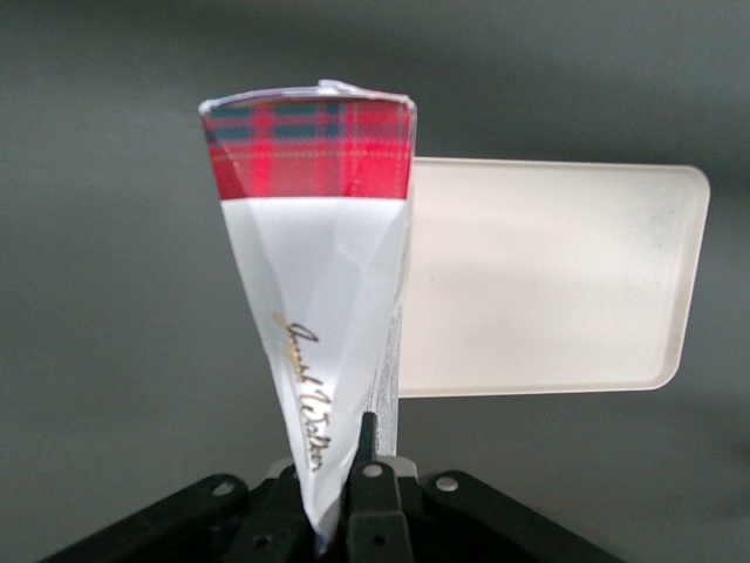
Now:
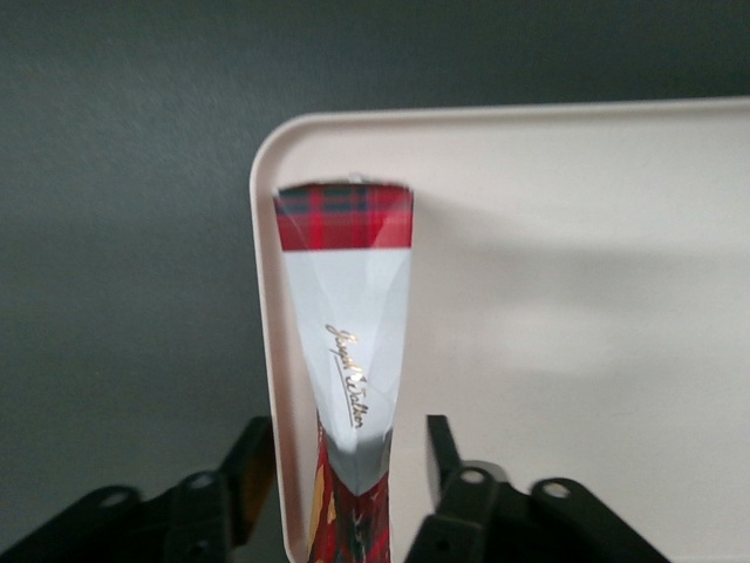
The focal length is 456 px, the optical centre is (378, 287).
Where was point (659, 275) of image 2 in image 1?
[552, 240]
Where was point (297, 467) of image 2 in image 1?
hidden
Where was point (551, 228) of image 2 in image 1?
[505, 216]
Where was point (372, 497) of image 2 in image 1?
moved
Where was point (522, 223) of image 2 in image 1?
[492, 213]
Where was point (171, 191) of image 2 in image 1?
hidden
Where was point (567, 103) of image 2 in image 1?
[515, 160]
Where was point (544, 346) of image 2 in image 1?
[500, 272]
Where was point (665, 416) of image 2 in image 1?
[553, 309]
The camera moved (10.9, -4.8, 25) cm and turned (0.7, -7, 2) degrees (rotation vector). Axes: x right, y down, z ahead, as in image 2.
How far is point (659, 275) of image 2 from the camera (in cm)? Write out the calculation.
Match in image 1: (552, 240)
Lens distortion: small
Corrected for the turn = (552, 240) rotated by (-0.7, 7, -2) degrees = (617, 236)
Disparity in x = 617 - 659 = -42 px
Pixels from centre = 617 - 378 = 239 px
Depth = (focal length × move right - pixels from centre × move ahead) / disparity = (456 × 10.9 - 239 × 25) / (-42) = (4970.4 - 5975) / (-42) = -1004.6 / (-42) = 23.9 cm
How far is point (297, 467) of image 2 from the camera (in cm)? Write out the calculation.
Match in image 1: hidden, so can't triangulate
Estimated depth ≈ 25.5 cm
